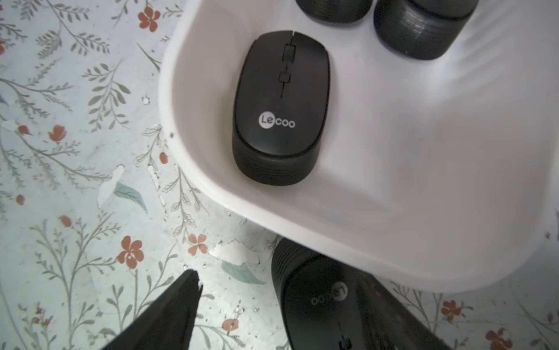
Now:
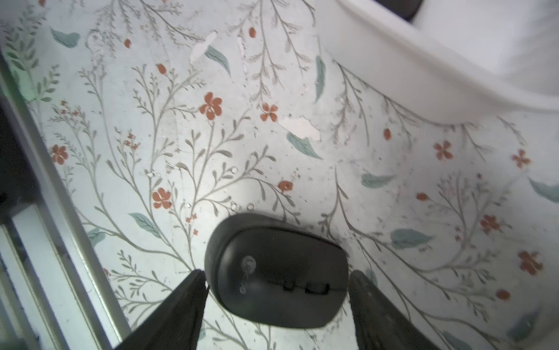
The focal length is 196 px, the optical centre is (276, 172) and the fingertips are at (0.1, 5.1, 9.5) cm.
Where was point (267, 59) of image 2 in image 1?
[185, 185]
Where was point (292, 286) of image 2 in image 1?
out of view
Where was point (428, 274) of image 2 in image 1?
out of view
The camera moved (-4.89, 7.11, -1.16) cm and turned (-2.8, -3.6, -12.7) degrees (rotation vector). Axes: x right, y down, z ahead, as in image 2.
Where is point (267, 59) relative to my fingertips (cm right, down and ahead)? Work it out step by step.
In image 1: (185, 185)
Lens distortion: small, but non-square pixels can throw off triangulation
Depth ≈ 15.5 cm
Right of the camera ≈ -0.8 cm
Down from the camera ≈ -8.3 cm
From the fingertips = (right, down, depth) − fingertips = (-0.8, -8.3, 15.5) − (0.1, 5.1, 9.5) = (-0.9, -13.4, 6.0) cm
Between the fingers? no
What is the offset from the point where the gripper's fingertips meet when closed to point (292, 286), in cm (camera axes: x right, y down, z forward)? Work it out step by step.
In image 1: out of view, so can't triangulate
Depth ≈ 11.9 cm
Right of the camera ≈ 0.9 cm
Down from the camera ≈ 6.5 cm
From the fingertips = (right, down, depth) − fingertips = (0.9, 6.5, 11.9) − (0.1, 5.1, 9.5) = (0.8, 1.4, 2.4) cm
Between the fingers? no
